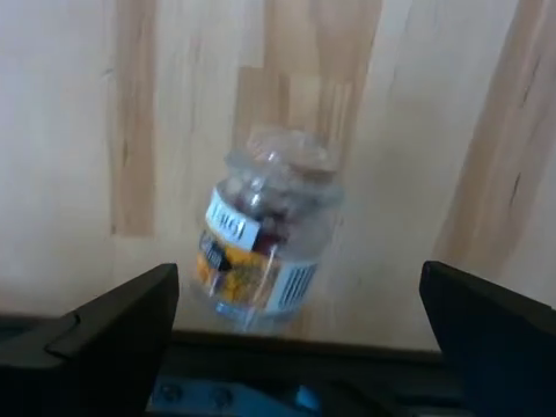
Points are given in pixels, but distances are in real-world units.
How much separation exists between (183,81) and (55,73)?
0.043m

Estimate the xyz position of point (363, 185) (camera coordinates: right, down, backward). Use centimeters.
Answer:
(3.3, -0.9, -14.6)

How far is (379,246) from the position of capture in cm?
15.7

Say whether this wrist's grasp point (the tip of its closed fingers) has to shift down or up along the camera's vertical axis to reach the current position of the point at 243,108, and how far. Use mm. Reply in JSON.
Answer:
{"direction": "up", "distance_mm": 55}

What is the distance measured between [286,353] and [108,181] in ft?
0.336

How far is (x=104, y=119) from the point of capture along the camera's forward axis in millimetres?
131

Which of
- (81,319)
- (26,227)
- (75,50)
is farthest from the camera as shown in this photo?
(26,227)

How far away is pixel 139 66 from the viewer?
125 mm

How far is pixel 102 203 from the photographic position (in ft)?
0.468

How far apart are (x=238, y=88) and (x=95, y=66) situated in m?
0.048

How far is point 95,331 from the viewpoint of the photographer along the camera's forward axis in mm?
65

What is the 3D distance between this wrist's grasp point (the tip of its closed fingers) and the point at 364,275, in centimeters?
6.1

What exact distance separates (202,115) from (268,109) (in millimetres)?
23

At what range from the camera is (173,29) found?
12.1cm

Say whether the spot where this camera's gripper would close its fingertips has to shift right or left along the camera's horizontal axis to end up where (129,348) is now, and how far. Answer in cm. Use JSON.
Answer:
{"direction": "left", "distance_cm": 3.8}

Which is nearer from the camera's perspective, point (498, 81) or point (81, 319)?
point (81, 319)

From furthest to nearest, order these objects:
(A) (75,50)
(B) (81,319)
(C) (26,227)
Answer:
1. (C) (26,227)
2. (A) (75,50)
3. (B) (81,319)

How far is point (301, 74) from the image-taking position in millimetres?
129

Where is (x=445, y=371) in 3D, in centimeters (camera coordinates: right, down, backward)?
(7.8, 7.6, -17.5)

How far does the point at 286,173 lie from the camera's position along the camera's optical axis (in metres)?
0.139

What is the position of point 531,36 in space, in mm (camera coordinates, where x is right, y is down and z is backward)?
(86, -58, -129)

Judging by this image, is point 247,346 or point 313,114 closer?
point 313,114

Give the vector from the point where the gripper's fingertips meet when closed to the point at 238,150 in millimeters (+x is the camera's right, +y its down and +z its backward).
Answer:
(-22, -42, -28)

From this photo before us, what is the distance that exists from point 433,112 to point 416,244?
0.177ft

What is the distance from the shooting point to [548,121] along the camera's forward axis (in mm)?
140

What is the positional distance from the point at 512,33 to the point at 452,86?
24 mm

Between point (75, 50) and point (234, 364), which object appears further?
point (234, 364)
